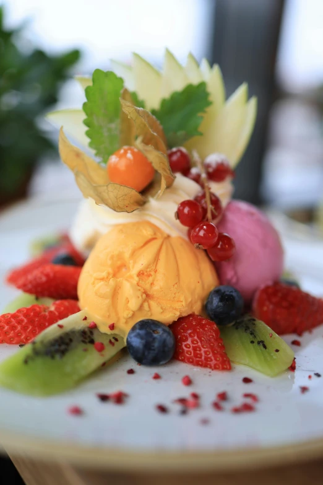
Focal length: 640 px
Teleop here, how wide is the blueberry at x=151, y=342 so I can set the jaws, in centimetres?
1.7 cm
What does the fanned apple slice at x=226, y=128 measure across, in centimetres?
2.0 cm
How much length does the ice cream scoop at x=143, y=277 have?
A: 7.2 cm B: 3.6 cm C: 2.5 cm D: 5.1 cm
D
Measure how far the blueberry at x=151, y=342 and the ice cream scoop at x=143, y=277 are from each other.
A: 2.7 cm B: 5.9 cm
A
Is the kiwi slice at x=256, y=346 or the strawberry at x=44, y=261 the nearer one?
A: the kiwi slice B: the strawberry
A
